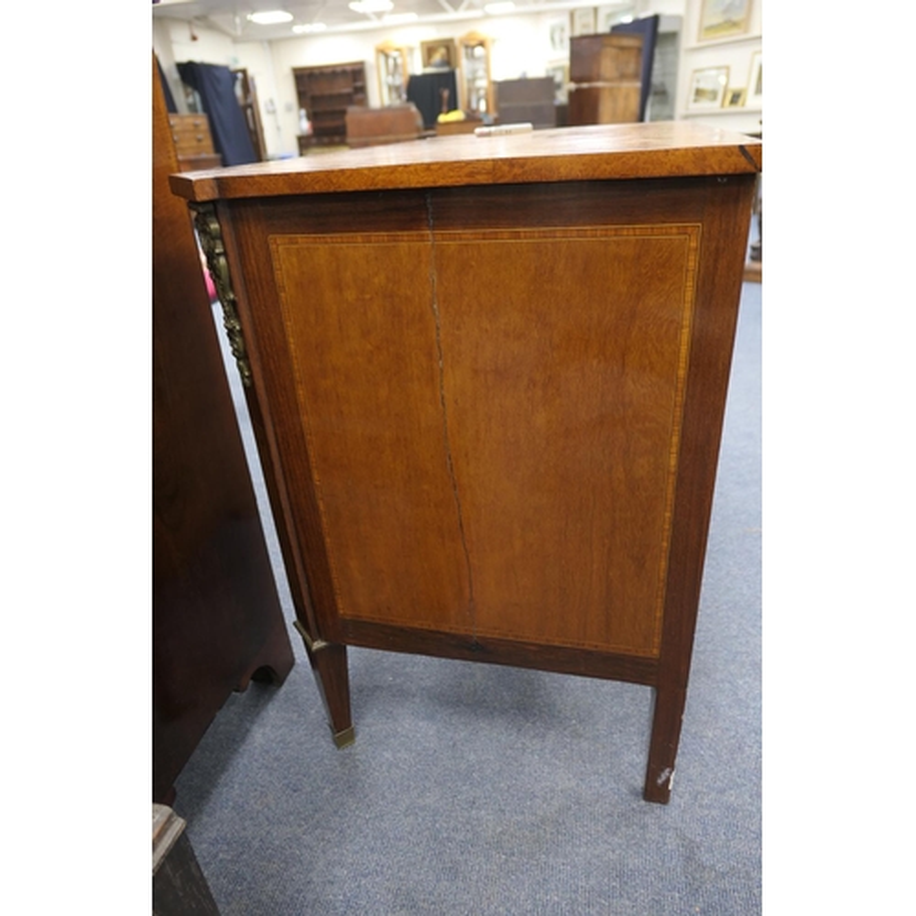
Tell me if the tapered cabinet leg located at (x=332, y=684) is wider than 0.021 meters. Yes
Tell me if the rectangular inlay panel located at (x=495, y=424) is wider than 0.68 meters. No
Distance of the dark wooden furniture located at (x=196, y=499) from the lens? 114.3 centimeters
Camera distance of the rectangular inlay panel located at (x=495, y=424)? 93.0 centimeters
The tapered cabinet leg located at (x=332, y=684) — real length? 18.0 centimeters
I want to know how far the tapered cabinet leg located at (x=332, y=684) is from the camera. 121.7 centimeters
